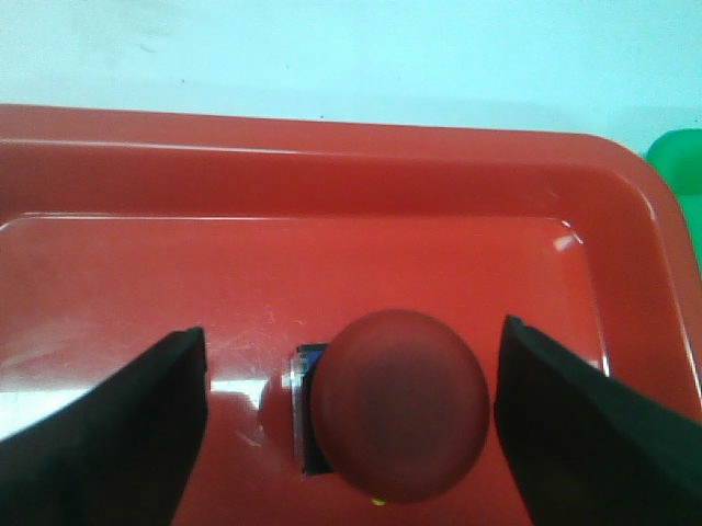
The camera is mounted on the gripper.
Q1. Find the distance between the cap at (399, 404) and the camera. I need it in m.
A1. Estimated at 0.111 metres.

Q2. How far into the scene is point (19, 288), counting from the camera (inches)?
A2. It's about 6.7 inches away.

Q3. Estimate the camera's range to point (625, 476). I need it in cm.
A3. 7.3 centimetres.

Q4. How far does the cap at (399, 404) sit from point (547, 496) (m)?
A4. 0.031 metres

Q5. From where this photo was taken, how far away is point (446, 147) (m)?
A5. Looks like 0.189 metres.

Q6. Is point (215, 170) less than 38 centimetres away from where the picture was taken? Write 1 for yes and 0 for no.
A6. 1

